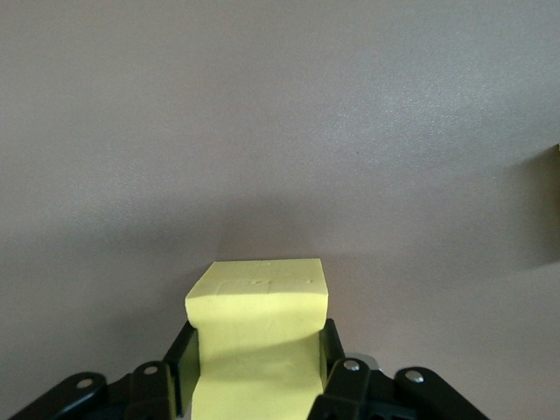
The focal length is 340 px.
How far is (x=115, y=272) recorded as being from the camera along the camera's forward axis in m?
0.200

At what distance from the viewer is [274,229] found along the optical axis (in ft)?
0.639

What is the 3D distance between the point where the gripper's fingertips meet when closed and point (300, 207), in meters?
0.072

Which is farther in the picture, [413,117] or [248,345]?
[413,117]

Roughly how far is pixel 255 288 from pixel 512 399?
0.587ft

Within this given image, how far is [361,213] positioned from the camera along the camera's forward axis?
193mm

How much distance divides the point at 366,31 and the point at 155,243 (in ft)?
0.550

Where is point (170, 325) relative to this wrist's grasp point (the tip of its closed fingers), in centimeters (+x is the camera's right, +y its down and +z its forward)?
(-5.6, 0.9, 3.9)

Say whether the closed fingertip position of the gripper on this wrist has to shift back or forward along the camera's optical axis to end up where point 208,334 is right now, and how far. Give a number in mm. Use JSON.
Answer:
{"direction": "back", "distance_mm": 20}

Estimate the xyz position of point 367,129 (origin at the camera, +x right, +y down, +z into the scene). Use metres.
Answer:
(0.047, -0.045, 0.187)

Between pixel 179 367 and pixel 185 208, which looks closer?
pixel 179 367

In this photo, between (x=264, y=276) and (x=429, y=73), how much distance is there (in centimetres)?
14.0

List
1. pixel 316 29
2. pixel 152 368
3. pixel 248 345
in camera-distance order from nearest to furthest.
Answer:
1. pixel 152 368
2. pixel 248 345
3. pixel 316 29

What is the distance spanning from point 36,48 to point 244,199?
14.3 centimetres

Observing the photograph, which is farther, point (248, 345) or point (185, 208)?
point (185, 208)

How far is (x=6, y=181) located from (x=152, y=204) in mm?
87

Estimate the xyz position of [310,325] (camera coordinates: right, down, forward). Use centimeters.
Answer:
(1.2, 4.8, 14.2)

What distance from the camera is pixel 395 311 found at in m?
0.198

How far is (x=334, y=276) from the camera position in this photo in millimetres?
197

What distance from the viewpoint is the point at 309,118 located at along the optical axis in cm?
18.7

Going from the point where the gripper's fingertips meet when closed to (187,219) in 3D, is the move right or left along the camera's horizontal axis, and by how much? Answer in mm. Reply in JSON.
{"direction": "left", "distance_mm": 44}

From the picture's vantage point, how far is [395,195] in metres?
0.191

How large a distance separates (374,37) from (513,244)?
0.140 m

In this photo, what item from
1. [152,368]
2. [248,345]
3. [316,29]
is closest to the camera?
[152,368]

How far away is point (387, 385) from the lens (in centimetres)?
11.0

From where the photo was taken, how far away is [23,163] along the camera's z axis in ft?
0.638

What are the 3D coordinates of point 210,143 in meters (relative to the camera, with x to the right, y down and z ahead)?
(-0.040, -0.038, 0.190)
